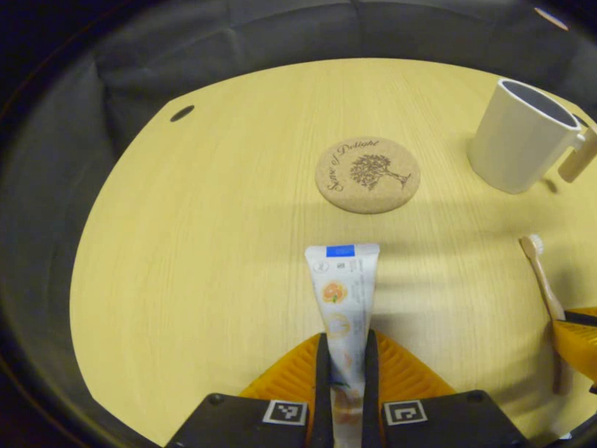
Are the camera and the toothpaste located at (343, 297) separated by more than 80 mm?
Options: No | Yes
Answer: Yes
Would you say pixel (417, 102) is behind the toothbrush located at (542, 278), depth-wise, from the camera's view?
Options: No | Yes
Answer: Yes
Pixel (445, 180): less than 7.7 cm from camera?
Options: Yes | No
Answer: No
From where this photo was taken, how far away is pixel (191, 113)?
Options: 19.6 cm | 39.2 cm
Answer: 39.2 cm
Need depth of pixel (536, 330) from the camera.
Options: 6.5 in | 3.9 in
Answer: 3.9 in
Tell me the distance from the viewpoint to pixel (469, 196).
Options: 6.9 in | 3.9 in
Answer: 6.9 in
